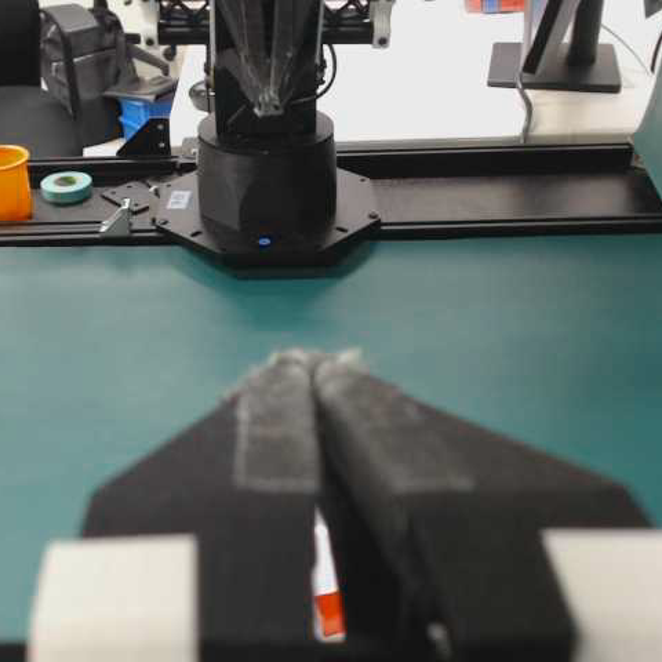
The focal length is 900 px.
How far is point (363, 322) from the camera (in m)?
0.683
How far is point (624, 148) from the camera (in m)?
0.901
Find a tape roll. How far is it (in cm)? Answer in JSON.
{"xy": [68, 186], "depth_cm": 87.2}
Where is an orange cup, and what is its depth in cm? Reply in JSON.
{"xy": [4, 184], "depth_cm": 82.3}
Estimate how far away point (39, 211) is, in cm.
85.2
